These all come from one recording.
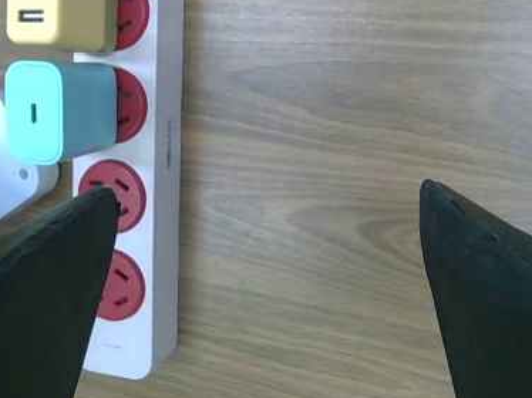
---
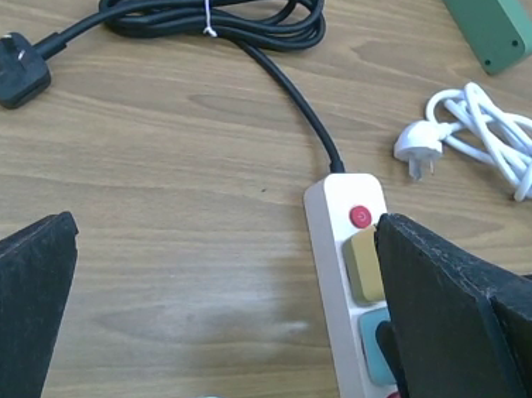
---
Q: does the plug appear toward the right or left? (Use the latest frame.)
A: right
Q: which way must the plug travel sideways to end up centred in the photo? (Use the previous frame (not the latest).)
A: right
